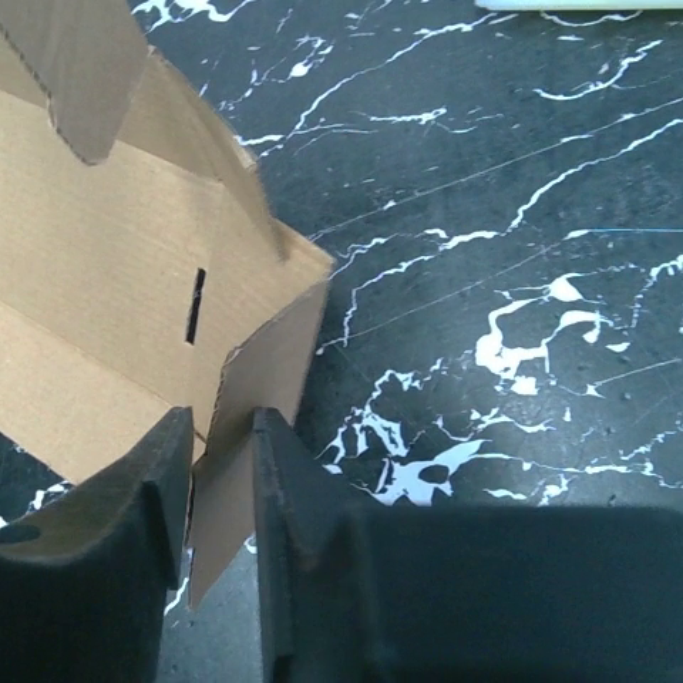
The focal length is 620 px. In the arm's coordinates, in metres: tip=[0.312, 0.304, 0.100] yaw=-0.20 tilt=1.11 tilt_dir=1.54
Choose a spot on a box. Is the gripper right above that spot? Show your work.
Box: at (93, 288)
Spot straight below the gripper: (297, 439)
Offset right in the picture ≈ -0.073 m
Offset up in the picture ≈ 0.058 m
Picture right, in the arm's axes = (cos(yaw), sin(yaw)) = (cos(-0.20), sin(-0.20)) = (0.980, -0.199)
Picture up, in the arm's axes = (-sin(yaw), cos(yaw)) = (0.199, 0.980)
Move = offset right × picture right + offset up × picture up = -0.073 × (0.980, -0.199) + 0.058 × (0.199, 0.980) = (-0.060, 0.071) m
New position = tip + move = (0.312, 0.304) + (-0.060, 0.071) = (0.252, 0.375) m
Length of the move = √((-0.060)² + 0.071²) = 0.093 m
Lined up (within 0.02 m)? 0.093 ≥ 0.02, so no
